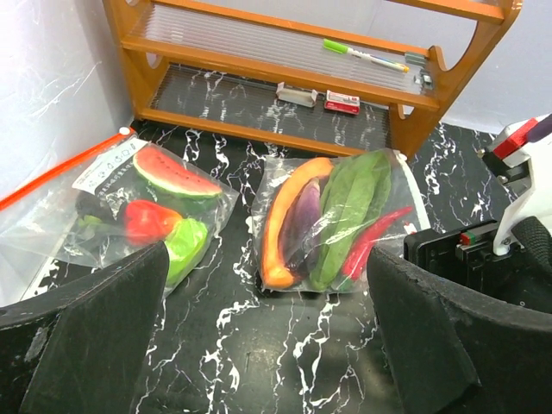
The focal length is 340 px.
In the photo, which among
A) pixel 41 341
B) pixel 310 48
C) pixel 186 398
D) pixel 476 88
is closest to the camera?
pixel 41 341

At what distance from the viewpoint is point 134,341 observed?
115 millimetres

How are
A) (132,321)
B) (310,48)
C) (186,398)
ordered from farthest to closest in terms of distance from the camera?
(310,48)
(186,398)
(132,321)

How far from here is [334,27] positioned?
0.62m

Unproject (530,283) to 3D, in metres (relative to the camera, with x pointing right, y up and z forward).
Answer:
(0.154, -0.044, 0.197)

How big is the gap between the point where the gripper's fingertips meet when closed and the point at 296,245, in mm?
316

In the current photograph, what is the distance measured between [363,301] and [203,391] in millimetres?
246

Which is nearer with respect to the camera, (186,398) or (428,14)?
(186,398)

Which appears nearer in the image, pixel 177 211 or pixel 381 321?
pixel 381 321

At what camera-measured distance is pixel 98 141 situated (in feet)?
1.85

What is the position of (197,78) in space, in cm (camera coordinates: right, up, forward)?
(-14.7, 26.8, 68.8)

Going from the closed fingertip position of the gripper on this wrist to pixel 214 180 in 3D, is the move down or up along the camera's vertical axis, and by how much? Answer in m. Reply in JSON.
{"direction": "up", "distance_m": 0.063}

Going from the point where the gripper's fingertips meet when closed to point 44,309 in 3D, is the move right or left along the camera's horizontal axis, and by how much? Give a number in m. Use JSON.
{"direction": "left", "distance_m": 0.051}

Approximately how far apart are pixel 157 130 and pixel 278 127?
0.727ft

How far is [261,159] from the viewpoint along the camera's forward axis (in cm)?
60.2

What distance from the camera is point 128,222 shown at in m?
0.45

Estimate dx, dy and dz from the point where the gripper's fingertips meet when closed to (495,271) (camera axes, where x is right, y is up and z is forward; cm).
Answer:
(14.2, -1.9, 5.8)

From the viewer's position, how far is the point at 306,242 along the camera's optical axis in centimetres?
45.5

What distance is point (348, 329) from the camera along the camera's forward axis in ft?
1.52

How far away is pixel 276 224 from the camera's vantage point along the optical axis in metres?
0.49

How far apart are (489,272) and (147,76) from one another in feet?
1.92

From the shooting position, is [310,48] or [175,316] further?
[310,48]

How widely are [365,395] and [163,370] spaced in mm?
254

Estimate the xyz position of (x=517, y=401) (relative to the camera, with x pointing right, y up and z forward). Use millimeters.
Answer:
(45, -35, 61)

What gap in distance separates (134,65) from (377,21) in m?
0.43

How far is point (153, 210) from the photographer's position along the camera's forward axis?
1.513ft

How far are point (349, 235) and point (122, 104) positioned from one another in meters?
0.46
